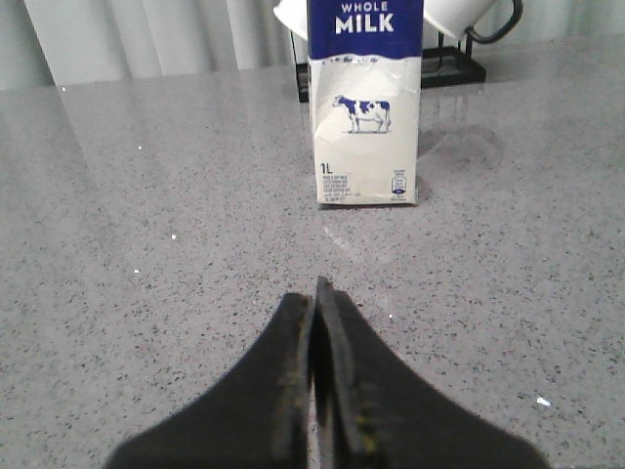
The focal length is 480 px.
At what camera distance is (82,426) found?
0.744ft

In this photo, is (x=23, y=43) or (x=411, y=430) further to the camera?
(x=23, y=43)

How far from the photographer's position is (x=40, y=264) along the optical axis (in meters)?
0.343

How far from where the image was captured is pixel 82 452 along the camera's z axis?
21.6 centimetres

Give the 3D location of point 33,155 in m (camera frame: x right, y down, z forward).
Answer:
(-0.300, -0.061, 0.518)

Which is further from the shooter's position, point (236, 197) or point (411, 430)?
point (236, 197)

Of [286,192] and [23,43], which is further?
[23,43]

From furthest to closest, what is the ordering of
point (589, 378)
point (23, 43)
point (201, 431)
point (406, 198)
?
point (23, 43) > point (406, 198) > point (589, 378) > point (201, 431)

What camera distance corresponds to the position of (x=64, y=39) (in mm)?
719

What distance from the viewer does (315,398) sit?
11.2 cm

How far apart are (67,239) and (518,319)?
31.7 centimetres

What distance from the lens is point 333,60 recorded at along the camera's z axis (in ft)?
0.999

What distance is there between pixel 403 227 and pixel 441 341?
0.105 m

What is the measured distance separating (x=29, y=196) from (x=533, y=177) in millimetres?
432

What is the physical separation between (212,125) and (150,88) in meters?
0.210

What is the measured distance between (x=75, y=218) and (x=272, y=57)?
44.5 centimetres

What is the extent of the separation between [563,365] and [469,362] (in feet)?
0.141

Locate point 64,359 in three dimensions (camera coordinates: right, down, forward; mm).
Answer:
(-136, 80, 264)

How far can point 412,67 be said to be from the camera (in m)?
0.301

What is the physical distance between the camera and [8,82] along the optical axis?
2.461 feet

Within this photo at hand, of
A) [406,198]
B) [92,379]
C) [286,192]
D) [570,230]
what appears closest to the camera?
[92,379]

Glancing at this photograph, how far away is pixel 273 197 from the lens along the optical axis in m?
0.390

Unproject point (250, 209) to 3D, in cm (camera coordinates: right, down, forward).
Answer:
(-5.0, -0.3, 37.7)
